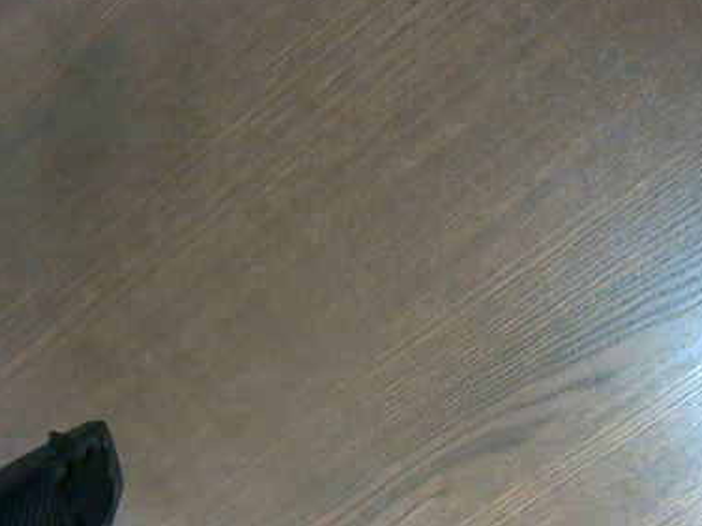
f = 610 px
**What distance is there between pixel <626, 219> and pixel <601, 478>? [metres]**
0.12 meters or so.

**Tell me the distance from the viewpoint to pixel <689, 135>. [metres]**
Pixel <689, 135> sits about 0.25 meters away.

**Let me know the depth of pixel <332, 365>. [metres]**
It's roughly 0.30 meters from the lens.

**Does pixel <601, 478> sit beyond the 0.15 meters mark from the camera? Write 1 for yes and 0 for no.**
1

